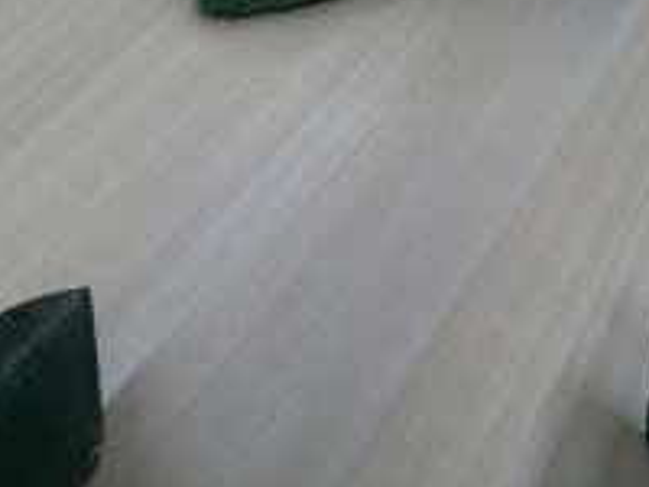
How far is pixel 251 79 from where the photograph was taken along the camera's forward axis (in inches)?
5.42

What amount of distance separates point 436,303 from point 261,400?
32 millimetres

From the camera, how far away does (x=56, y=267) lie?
11.5 cm

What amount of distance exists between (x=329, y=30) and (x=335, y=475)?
89 millimetres

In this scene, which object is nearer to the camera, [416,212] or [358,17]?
[416,212]

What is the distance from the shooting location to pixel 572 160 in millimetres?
128

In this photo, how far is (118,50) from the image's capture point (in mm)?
141

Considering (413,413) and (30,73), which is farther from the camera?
(30,73)

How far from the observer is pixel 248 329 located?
0.362 ft

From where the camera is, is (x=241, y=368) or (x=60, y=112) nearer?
(x=241, y=368)

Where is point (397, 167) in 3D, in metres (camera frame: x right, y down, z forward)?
(0.013, -0.013, 0.127)

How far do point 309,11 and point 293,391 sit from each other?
8.2 cm

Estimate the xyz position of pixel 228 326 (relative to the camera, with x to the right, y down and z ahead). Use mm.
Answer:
(-15, 13, 110)

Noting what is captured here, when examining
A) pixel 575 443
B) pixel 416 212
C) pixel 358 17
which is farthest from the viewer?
pixel 358 17

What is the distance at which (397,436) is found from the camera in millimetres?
102

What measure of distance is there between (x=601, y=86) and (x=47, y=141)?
4.14 inches

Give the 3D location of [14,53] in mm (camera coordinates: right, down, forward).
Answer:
(-61, -37, 141)

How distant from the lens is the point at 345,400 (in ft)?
0.342

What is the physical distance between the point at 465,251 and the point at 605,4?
6.9cm

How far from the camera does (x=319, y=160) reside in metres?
0.128

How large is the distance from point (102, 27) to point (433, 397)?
0.099 meters

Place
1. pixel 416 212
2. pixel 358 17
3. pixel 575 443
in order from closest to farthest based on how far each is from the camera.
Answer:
1. pixel 575 443
2. pixel 416 212
3. pixel 358 17

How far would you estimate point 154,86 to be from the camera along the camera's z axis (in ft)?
0.448
